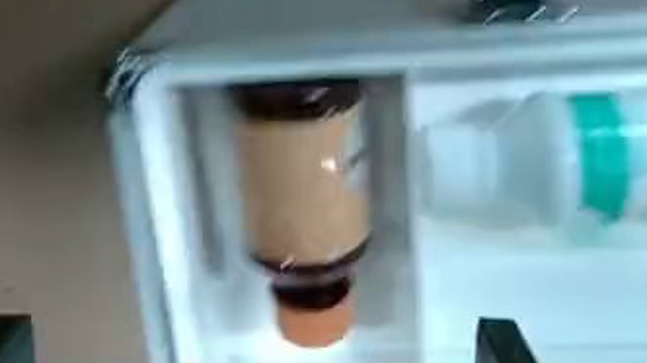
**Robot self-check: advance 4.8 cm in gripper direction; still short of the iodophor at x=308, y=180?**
Yes

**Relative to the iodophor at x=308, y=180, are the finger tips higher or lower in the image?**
Lower

